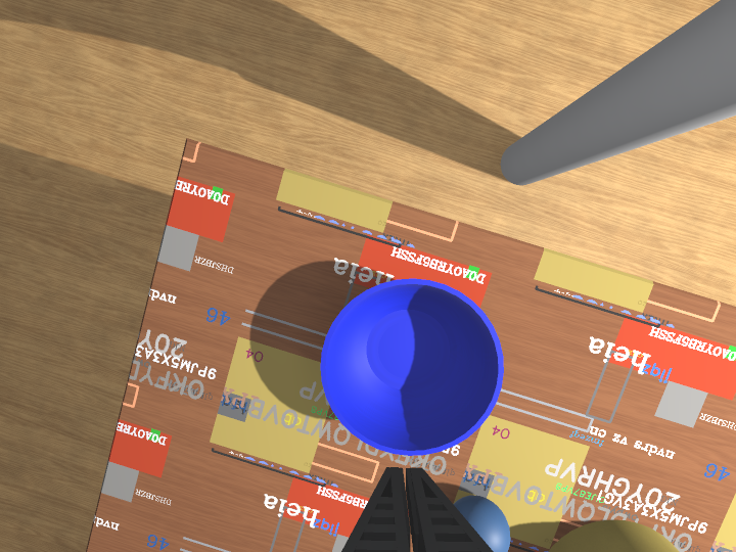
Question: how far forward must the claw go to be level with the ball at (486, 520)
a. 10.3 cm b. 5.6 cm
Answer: a

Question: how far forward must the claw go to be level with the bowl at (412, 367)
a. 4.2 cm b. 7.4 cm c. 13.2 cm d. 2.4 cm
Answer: c

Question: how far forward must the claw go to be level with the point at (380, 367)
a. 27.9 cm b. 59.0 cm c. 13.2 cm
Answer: c

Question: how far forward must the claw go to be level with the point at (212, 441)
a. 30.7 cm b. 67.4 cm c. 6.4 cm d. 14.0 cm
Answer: d

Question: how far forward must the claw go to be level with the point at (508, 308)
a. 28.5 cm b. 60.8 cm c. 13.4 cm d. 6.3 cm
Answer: c

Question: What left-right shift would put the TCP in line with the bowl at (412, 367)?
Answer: Right 1.5 cm

